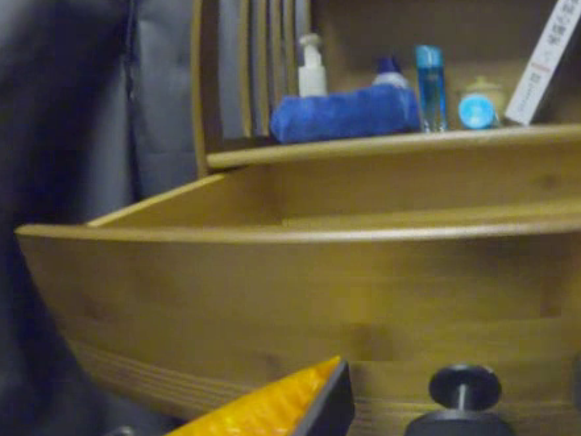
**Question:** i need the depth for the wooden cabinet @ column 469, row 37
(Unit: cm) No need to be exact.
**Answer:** 62 centimetres

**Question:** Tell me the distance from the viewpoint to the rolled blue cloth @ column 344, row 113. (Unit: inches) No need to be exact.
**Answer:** 19 inches

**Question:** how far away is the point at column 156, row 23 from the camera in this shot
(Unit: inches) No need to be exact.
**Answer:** 31 inches

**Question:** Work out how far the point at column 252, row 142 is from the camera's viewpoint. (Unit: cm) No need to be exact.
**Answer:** 54 centimetres

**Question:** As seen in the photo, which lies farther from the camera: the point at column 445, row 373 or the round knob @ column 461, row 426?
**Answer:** the point at column 445, row 373

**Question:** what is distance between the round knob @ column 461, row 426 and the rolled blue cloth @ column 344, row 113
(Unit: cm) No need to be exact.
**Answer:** 42 centimetres

